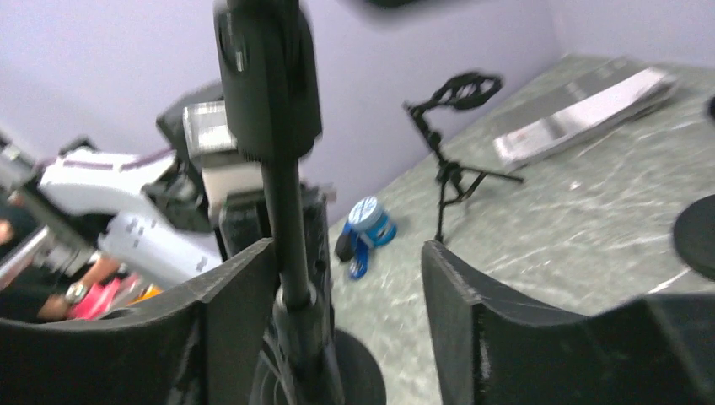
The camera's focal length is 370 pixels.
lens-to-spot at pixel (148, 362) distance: 62 mm.
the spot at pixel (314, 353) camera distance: 187 mm.
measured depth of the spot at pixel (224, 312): 96 mm.
